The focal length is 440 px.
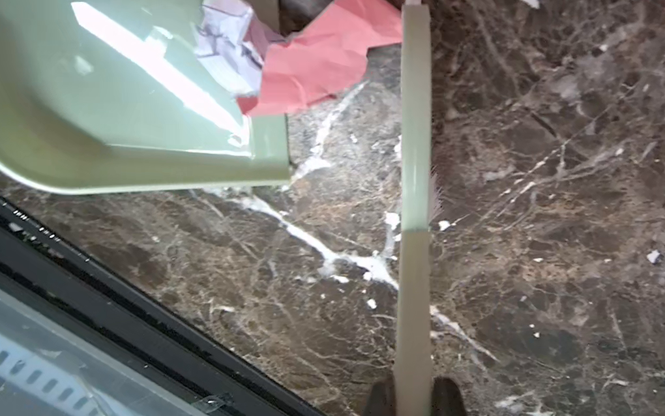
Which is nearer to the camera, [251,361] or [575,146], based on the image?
[575,146]

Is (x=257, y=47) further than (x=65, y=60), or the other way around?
(x=65, y=60)

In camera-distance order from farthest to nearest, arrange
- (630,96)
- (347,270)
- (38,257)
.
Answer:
(38,257) → (347,270) → (630,96)

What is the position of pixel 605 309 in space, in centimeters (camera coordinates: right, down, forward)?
(15.8, 5.5, 23.9)

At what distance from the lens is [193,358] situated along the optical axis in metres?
0.309

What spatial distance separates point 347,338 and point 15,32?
0.704 feet

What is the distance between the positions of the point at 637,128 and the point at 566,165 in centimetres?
3.6

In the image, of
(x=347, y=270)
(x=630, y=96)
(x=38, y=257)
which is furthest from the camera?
(x=38, y=257)

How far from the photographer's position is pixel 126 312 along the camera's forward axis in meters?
0.297

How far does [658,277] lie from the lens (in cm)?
22.1

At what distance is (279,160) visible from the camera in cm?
22.2

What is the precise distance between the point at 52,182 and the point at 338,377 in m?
0.189

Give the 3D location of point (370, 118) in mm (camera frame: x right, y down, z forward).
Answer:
(19, -39, 203)

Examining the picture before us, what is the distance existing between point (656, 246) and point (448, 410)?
0.197 m

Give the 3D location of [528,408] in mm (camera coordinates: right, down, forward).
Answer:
(132, 125, 291)

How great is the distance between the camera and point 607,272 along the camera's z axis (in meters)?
0.225

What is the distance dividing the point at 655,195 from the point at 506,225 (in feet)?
0.246

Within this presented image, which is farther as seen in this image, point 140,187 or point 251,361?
point 251,361

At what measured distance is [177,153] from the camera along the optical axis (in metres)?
0.227

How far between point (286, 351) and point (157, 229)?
105 mm

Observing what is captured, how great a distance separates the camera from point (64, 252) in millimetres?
278

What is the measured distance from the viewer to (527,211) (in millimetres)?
214

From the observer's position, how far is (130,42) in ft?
0.652
